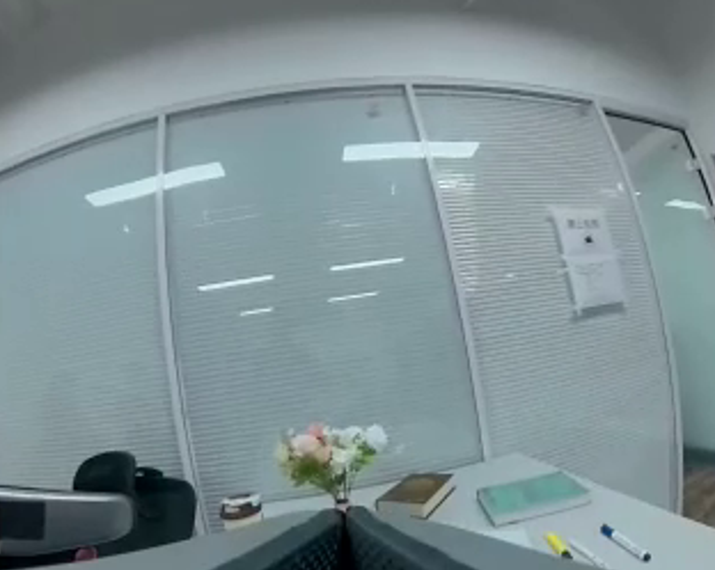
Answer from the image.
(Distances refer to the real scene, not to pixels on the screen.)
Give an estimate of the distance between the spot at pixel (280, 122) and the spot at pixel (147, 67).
0.82 meters
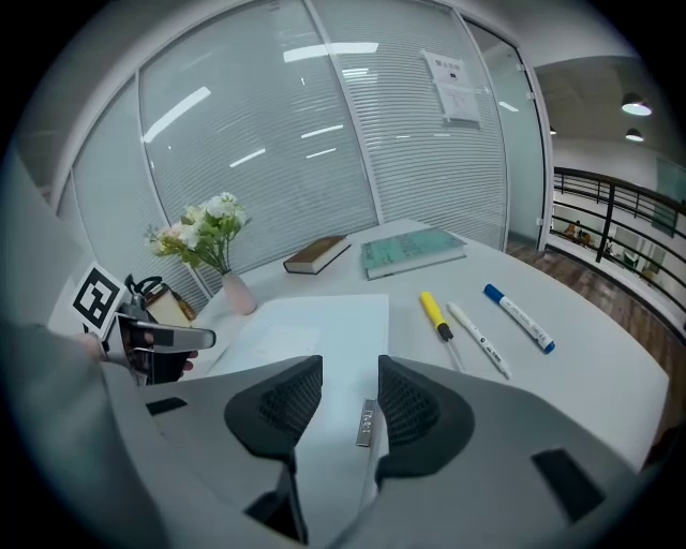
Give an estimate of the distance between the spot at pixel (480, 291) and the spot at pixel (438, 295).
0.08 meters
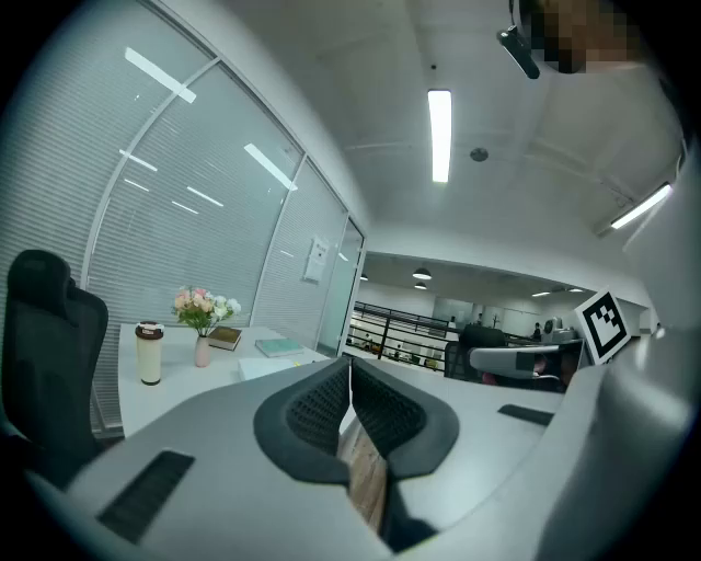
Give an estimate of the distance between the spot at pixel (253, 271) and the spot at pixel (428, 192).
3.38 meters
